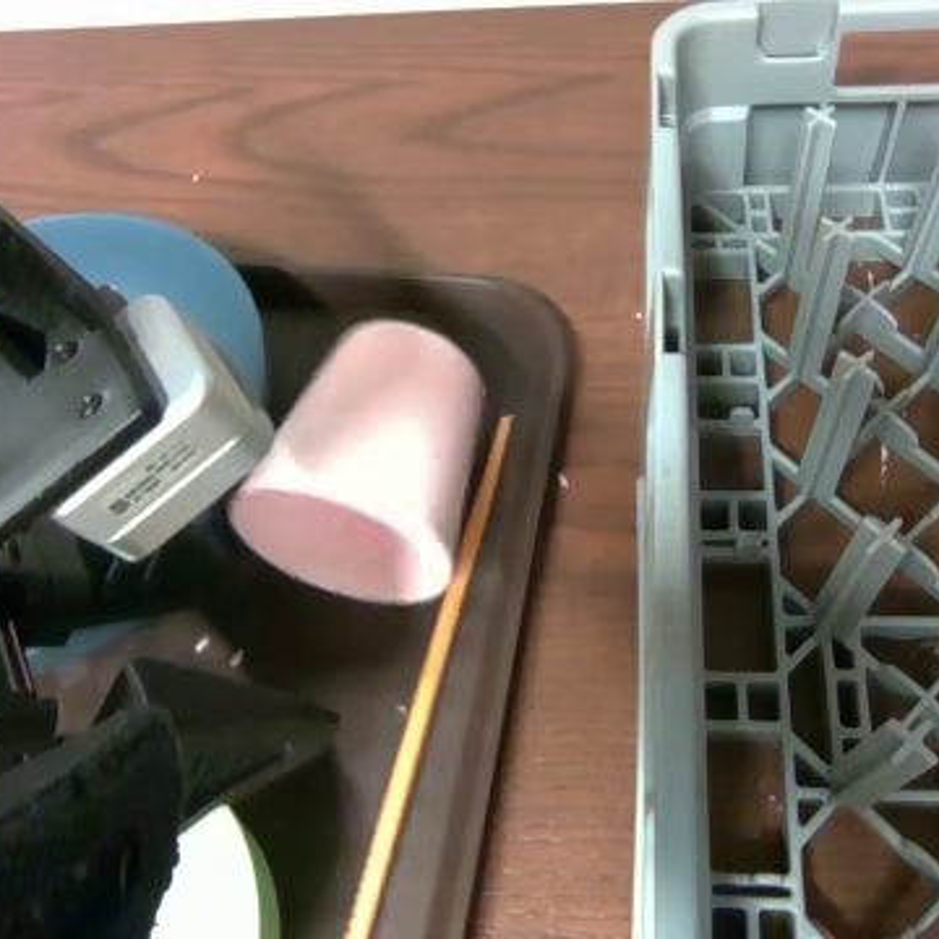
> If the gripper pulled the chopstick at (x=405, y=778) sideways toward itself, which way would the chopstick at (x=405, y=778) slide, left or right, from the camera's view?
Right.
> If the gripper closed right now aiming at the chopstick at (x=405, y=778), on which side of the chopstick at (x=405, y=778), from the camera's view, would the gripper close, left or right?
Right.
